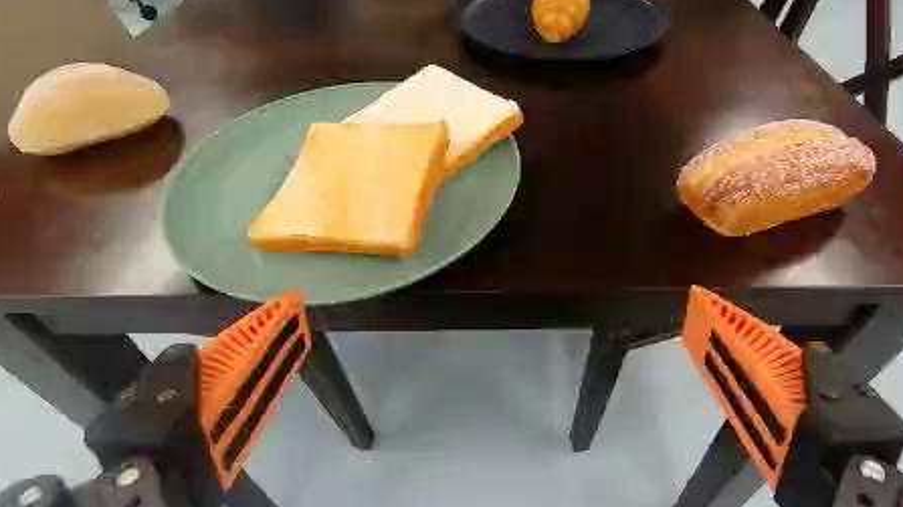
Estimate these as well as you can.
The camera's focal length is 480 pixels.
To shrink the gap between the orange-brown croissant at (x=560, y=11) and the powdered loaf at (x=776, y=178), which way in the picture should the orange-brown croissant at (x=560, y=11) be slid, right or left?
right
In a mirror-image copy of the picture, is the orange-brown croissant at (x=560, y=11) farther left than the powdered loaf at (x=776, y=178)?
no
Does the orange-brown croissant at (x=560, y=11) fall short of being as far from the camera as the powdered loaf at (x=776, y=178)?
no
